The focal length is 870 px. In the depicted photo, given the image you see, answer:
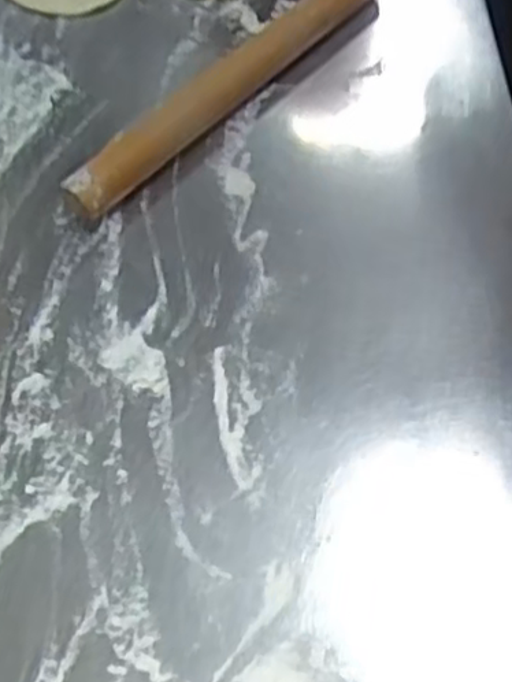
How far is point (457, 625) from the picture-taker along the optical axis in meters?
0.483

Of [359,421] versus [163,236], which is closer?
[359,421]

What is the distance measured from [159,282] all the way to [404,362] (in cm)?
17.5

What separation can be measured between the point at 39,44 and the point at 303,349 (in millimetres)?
356

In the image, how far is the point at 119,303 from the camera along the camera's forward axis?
0.603 metres

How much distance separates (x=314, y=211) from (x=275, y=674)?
12.58 inches

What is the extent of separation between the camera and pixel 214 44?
0.723 metres

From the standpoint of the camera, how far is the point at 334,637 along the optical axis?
1.569 ft

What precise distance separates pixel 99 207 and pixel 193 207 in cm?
6.5

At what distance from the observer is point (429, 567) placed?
0.501 meters

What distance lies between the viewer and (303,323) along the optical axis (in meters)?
0.579

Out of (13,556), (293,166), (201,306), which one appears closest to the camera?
(13,556)

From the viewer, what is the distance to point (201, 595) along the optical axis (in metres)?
0.497

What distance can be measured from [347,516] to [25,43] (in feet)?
1.554

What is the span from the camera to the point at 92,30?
29.53 inches

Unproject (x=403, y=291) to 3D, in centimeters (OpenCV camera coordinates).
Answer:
(10.1, -3.3, 58.9)

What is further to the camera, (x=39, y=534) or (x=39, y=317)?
(x=39, y=317)

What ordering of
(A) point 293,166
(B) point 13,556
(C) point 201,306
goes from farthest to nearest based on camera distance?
(A) point 293,166
(C) point 201,306
(B) point 13,556

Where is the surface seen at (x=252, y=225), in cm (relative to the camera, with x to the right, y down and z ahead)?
(-0.1, -8.0, 62.8)

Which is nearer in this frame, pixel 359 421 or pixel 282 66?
pixel 359 421

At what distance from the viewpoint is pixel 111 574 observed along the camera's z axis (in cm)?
51.0

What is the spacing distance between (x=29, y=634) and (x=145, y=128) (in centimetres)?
35.5

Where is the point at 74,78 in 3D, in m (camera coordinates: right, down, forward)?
(-0.137, -0.201, 0.718)
